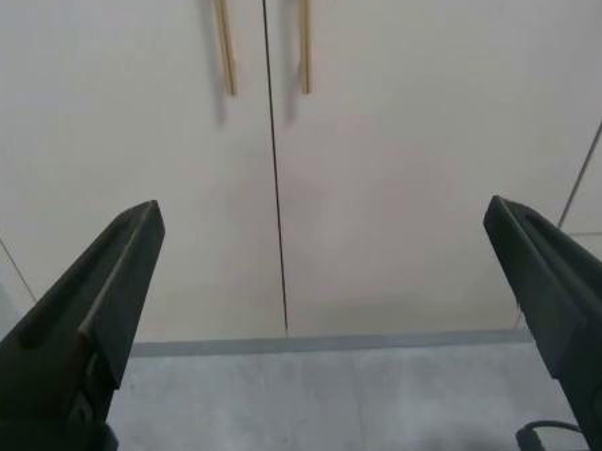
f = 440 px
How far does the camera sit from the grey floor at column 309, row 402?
approximately 77.9 centimeters
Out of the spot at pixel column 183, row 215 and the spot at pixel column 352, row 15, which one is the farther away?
the spot at pixel column 183, row 215
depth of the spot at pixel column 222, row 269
approximately 65.5 centimeters
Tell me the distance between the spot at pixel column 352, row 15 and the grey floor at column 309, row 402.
approximately 62.5 centimeters
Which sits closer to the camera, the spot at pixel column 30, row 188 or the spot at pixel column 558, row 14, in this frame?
the spot at pixel column 558, row 14
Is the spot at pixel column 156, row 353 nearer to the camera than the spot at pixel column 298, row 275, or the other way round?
the spot at pixel column 298, row 275
